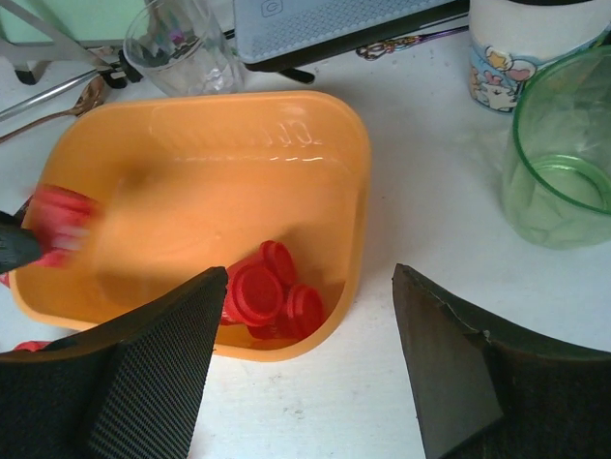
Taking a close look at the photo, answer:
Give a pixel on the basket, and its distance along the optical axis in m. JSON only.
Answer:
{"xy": [189, 181], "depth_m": 0.321}

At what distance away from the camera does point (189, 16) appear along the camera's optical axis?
1.030ft

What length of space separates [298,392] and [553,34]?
0.821 ft

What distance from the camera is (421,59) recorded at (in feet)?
0.988

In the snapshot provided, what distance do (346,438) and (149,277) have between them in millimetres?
189

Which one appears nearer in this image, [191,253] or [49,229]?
[49,229]

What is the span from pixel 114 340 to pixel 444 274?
210 millimetres

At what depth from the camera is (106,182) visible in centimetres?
32.8

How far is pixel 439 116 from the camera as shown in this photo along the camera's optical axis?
0.920 feet

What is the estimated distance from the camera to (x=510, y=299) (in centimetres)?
22.9

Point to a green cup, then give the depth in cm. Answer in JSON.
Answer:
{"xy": [567, 163], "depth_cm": 23.9}

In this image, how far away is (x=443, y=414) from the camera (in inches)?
3.71

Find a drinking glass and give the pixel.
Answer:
(186, 44)

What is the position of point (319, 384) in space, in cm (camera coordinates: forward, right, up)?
(24.4, 0.9, -10.0)

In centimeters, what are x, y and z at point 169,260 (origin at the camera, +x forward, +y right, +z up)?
(30.4, -10.8, -2.4)

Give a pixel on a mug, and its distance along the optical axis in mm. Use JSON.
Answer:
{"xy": [538, 36], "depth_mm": 194}

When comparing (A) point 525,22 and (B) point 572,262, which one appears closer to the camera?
(A) point 525,22

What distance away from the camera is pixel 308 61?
0.976 ft

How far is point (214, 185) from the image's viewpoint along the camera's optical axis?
12.35 inches

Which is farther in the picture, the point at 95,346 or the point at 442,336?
the point at 442,336

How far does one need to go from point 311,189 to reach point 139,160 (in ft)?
0.523
